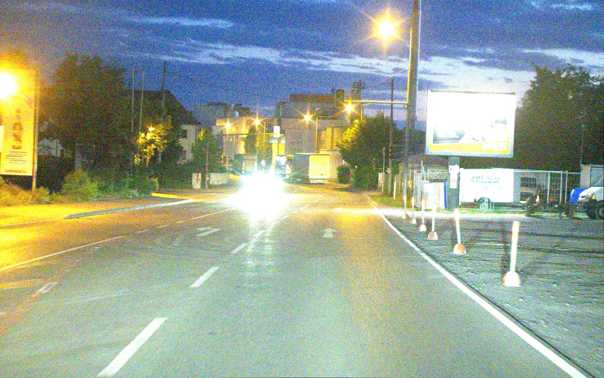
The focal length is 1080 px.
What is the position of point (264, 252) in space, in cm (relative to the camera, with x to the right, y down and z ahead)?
(-67, 125, 2004)

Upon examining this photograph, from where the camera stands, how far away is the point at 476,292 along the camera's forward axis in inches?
544

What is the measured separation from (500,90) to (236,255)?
30.6 m

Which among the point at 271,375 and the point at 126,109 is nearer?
the point at 271,375

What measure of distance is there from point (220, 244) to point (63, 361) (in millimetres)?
13530

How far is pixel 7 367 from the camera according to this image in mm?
8189

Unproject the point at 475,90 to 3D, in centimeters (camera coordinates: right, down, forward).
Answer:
(776, -415, 4763)

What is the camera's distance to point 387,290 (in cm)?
1391

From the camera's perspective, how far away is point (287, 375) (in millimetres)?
8069

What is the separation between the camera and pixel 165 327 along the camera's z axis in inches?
404

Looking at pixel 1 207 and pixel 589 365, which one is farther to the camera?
pixel 1 207

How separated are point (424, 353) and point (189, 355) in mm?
1985

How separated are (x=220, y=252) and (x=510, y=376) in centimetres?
1225

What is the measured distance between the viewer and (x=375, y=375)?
7965 mm

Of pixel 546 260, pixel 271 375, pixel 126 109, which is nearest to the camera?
pixel 271 375

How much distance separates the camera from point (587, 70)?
78077 millimetres

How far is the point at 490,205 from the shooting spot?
50.4m

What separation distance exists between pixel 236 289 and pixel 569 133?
6379cm

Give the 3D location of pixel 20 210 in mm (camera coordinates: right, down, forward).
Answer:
(-8632, 792, 33343)

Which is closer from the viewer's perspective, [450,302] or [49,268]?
[450,302]

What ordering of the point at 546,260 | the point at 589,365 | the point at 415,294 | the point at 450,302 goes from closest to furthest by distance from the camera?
the point at 589,365, the point at 450,302, the point at 415,294, the point at 546,260

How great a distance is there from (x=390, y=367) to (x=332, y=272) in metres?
7.59

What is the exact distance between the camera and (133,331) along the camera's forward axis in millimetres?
10061
